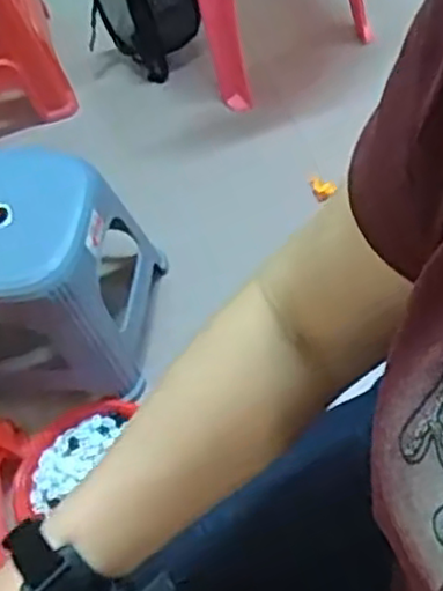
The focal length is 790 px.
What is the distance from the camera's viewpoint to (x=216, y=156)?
4.859 ft

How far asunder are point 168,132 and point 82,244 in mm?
482

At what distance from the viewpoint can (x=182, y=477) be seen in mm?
442

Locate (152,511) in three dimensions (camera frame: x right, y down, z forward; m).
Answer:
(-0.037, 0.120, 0.444)

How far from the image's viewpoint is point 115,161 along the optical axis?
140.4 cm

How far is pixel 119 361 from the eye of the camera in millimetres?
1280

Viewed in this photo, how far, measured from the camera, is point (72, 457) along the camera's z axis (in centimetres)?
124.3

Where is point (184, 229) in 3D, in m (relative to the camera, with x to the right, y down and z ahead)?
(-0.066, -0.123, 1.487)

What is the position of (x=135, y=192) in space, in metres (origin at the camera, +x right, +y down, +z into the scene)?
(-0.145, -0.178, 1.393)

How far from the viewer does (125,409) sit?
1279 mm

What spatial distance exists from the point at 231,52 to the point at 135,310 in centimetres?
55.7

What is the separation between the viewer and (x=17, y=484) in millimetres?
1220

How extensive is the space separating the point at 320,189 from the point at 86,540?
1077 millimetres

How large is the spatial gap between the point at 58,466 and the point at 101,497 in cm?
82.9

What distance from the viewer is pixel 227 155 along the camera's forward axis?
4.889 feet

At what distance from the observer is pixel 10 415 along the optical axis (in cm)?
126.2

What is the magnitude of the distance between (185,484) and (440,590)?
0.19 meters

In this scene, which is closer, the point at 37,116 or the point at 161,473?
the point at 161,473

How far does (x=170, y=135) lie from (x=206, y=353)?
1137 millimetres
